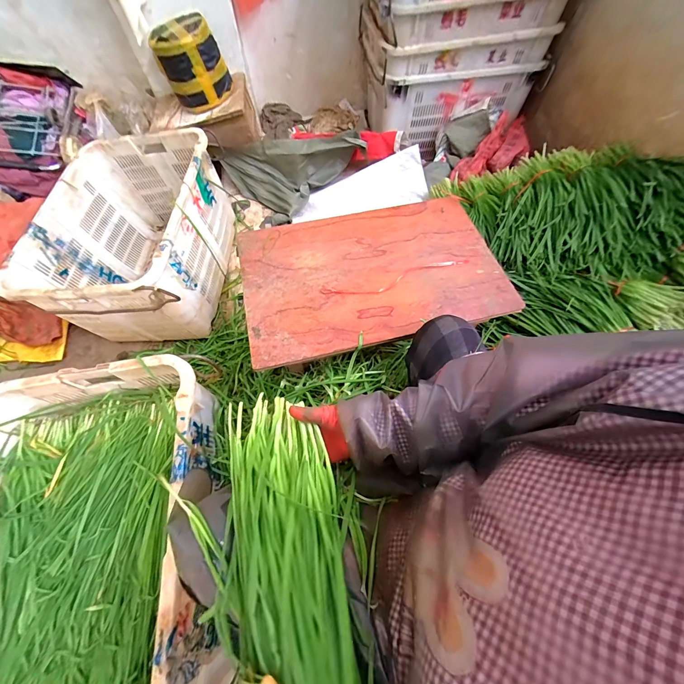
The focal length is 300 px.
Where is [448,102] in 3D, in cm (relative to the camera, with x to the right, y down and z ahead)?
(44.8, -100.8, 127.9)

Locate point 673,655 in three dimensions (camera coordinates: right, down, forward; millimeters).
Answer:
(148, 140, 136)

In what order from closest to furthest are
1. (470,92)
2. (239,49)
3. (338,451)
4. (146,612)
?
(338,451) → (146,612) → (470,92) → (239,49)

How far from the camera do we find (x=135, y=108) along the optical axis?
128.5 centimetres

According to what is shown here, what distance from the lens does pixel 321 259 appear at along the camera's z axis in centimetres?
72.5

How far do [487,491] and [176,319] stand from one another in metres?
0.931

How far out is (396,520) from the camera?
40.8cm

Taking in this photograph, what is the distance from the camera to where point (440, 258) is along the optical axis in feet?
2.380

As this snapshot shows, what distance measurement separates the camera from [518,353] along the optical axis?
0.339 metres

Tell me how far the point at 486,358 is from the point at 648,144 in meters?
1.118

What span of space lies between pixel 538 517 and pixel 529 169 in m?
1.260

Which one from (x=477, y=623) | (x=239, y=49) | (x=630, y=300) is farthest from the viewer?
(x=239, y=49)

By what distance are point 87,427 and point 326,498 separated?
0.649 metres

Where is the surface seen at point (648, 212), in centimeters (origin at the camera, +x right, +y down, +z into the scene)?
(81.6, -34.4, 81.0)

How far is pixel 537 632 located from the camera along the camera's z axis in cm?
17.6

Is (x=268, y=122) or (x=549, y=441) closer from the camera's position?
(x=549, y=441)

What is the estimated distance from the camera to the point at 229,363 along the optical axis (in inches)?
37.12

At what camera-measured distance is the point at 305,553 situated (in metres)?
0.316

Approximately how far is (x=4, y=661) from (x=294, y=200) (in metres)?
1.431

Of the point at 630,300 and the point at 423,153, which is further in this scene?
the point at 423,153

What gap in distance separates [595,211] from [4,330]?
6.606 ft

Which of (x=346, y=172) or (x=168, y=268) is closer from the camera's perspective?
(x=168, y=268)

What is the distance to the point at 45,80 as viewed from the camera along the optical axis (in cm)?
132.9
